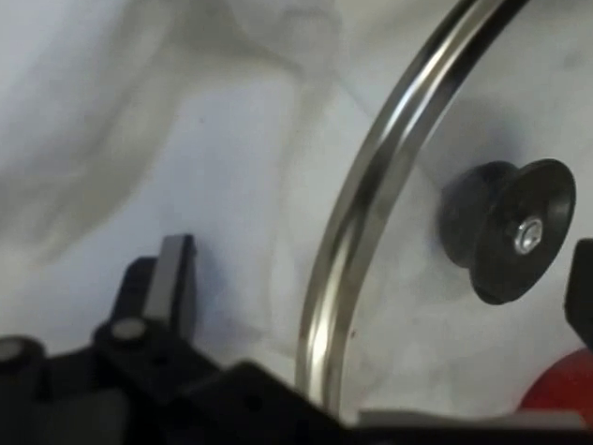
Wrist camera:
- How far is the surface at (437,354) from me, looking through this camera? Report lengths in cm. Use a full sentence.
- The estimated depth of the surface at (437,354) from the camera is 32.7 cm.
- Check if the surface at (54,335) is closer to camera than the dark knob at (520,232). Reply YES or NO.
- YES
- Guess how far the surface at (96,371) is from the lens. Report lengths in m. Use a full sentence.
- Looking through the camera, the surface at (96,371) is about 0.111 m away.
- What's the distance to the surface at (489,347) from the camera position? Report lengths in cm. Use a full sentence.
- The camera sees the surface at (489,347) at a depth of 34.2 cm.
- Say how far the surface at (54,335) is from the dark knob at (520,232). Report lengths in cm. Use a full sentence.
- Measured in 3D, the distance from the surface at (54,335) to the dark knob at (520,232) is 17.6 cm.
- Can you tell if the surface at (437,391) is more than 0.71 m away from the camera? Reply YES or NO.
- NO
